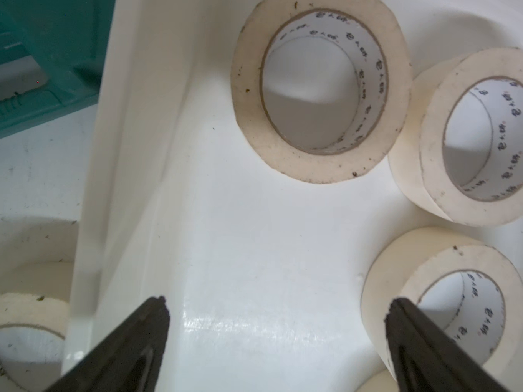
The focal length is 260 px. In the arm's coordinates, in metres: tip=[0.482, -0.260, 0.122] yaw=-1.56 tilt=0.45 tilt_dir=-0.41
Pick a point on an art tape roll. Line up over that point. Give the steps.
Art tape roll: at (324, 8)
Going straight down, the gripper lands at: (252, 228)
Offset right in the picture ~ 0.040 m
Offset up in the picture ~ 0.134 m
Picture right, in the arm's axes = (cos(yaw), sin(yaw)) = (cos(-1.56), sin(-1.56)) = (0.011, -1.000)
Picture up, in the arm's axes = (-sin(yaw), cos(yaw)) = (1.000, 0.011)
Move = offset right * picture right + offset up * picture up = 0.040 * (0.011, -1.000) + 0.134 * (1.000, 0.011) = (0.134, -0.039) m
Target = tip + move = (0.482, -0.260) + (0.134, -0.039) = (0.616, -0.299) m
Distance to move = sqrt(0.134**2 + (-0.039)**2) = 0.140 m
Lined up to begin with (within 0.02 m)? 0.140 >= 0.02, so no
